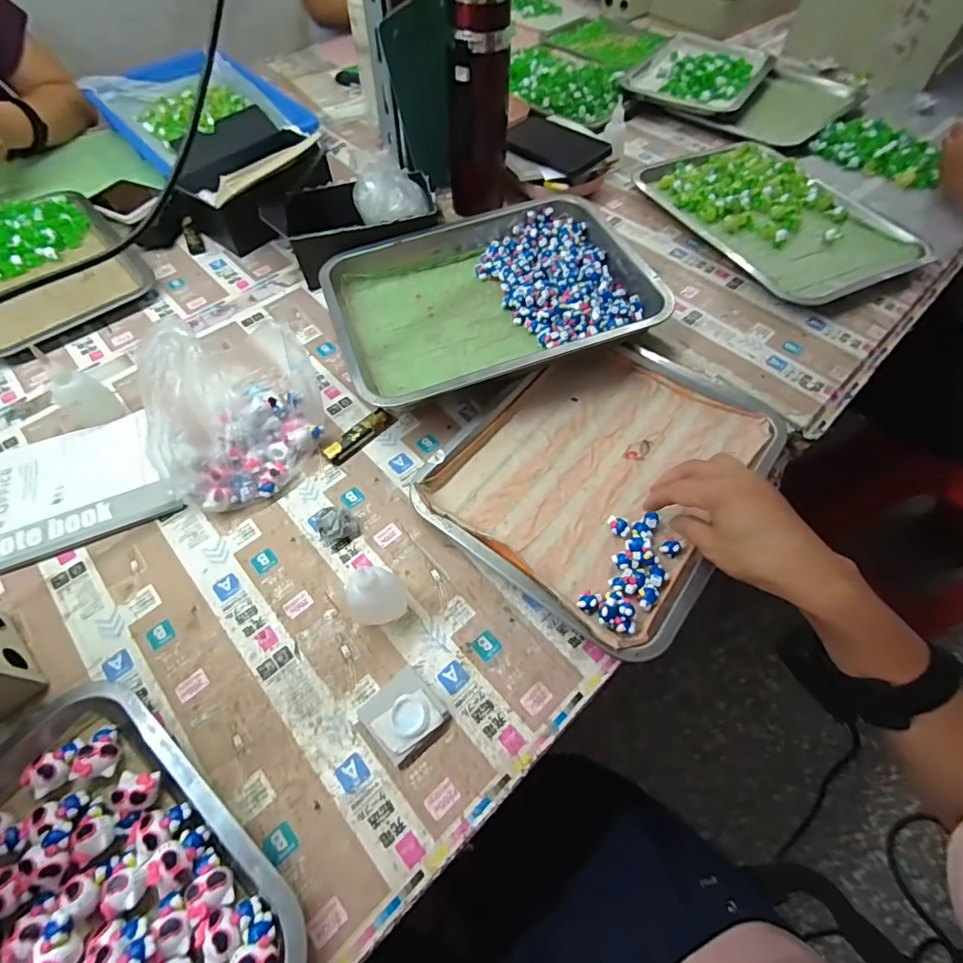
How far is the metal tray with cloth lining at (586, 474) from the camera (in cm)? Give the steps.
Endpoints: (467, 430), (701, 594)
Real size ≈ 28.0 cm
Size in pixels = √((701 − 467)² + (594 − 430)²) = 286 px
Focal length ≈ 480 px
Depth = focal length × real size / size in pixels = 480 × 28.0 / 286 = 47.0 cm
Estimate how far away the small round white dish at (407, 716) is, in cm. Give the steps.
Endpoints: (410, 694), (410, 738)
Real size ≈ 3.2 cm
Size in pixels = 738 − 694 = 44 px
Depth = focal length × real size / size in pixels = 480 × 3.2 / 44 = 34.9 cm
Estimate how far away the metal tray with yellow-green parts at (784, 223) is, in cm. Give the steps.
Endpoints: (634, 180), (932, 257)
Real size ≈ 42.0 cm
Size in pixels = √((932 − 634)² + (257 − 180)²) = 308 px
Depth = focal length × real size / size in pixels = 480 × 42.0 / 308 = 65.5 cm
